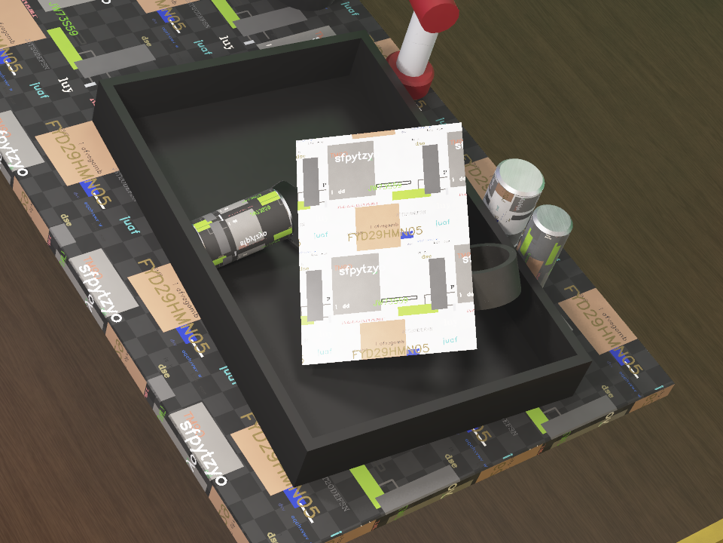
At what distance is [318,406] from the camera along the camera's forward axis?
2.02 m

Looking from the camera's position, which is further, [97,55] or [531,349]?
[97,55]

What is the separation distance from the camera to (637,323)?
3519 mm

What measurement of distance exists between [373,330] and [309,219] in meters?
0.17

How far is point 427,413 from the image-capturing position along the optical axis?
1960 millimetres

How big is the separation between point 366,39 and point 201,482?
0.72 m

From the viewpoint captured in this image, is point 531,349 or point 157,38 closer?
point 531,349

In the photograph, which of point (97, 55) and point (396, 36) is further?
point (396, 36)

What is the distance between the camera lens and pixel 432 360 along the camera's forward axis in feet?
6.91

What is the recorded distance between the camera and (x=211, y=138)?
2.26 metres

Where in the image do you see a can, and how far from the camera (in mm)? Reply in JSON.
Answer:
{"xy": [514, 195], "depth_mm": 2164}

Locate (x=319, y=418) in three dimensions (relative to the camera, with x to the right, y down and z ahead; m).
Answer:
(-0.049, 0.173, 2.008)

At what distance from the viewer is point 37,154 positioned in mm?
2172

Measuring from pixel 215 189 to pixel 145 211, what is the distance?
0.11 metres

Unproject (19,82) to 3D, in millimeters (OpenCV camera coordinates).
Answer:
(-452, -250, 2245)

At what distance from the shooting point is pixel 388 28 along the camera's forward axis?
392.8 centimetres

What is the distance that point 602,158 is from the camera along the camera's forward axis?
381.6cm

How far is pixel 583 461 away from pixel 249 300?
1.33 m
